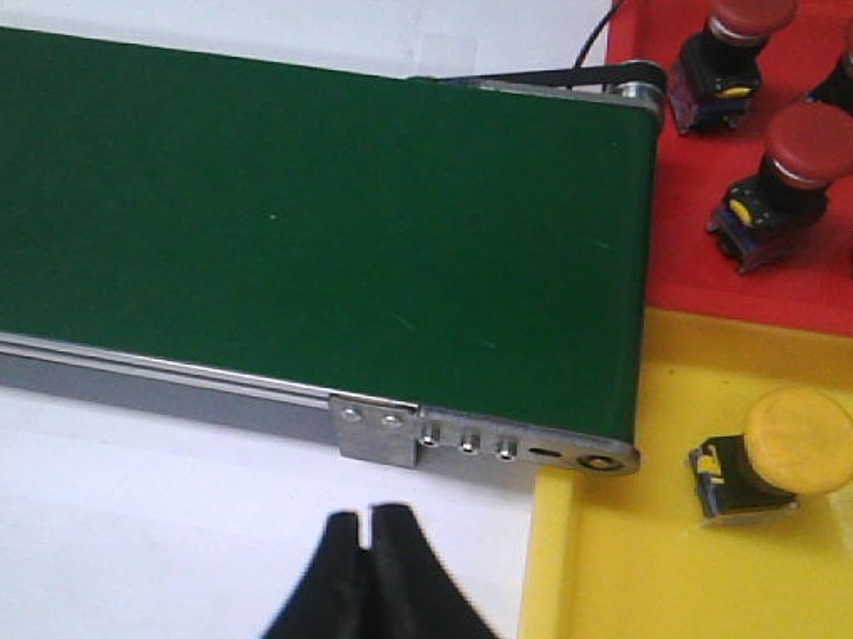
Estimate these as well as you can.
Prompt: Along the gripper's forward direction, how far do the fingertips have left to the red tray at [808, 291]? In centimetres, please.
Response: Close to 27.4 centimetres.

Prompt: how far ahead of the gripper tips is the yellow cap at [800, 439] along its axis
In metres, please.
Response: Approximately 0.156 metres.

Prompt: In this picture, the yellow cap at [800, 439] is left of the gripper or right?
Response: My answer: right.

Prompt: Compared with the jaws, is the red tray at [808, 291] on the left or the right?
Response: I'd say right.

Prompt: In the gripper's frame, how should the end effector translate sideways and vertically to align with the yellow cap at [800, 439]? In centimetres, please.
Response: Go 14.4 centimetres right and 5.7 centimetres down.

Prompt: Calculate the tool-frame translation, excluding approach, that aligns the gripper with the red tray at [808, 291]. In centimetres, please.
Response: Shift 20.2 centimetres right and 4.0 centimetres down.

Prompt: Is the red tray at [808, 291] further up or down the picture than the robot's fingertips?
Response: In the picture, the red tray at [808, 291] appears further up.

